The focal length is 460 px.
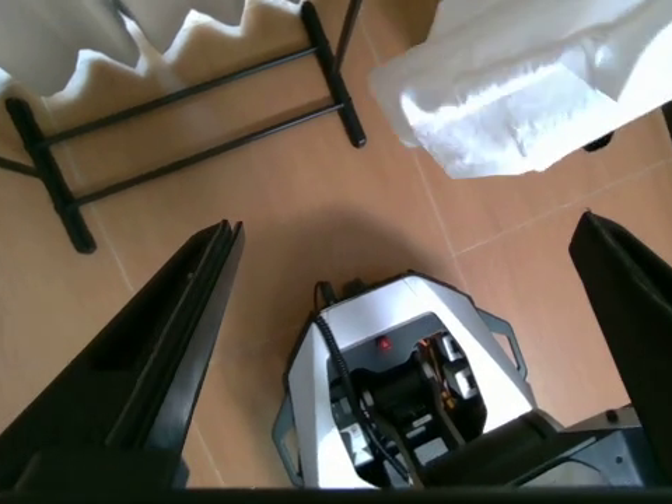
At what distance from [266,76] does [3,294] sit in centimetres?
85.0

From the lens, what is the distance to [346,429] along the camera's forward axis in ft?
3.419

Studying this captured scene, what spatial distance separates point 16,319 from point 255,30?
949mm

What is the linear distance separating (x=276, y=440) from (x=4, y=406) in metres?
0.685

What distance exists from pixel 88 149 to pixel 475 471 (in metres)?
1.170

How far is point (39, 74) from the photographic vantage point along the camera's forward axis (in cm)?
107.5

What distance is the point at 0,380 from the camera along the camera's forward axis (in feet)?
3.844

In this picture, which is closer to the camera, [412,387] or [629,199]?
[412,387]

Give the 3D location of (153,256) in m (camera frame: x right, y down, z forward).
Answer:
(-0.465, 0.012, 1.213)

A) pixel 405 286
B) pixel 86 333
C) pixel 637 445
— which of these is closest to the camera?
pixel 637 445

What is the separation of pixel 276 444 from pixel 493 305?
0.712 m

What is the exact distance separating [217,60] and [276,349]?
2.554 feet

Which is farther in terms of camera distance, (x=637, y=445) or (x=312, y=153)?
(x=312, y=153)

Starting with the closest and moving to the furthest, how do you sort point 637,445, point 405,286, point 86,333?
point 637,445, point 405,286, point 86,333

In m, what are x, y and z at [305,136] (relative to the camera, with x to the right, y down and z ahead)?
(-0.080, -0.315, 1.255)

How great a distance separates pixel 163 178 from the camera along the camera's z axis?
3.990 ft

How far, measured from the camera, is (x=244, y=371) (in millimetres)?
1234

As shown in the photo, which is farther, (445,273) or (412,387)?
(445,273)

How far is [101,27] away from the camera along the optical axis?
97.5cm

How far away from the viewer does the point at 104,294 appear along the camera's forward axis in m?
1.200

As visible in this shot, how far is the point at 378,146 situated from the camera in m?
1.277

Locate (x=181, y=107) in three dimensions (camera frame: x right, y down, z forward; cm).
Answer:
(-39.9, -37.7, 122.2)

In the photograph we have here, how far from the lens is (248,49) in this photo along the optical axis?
1238 mm
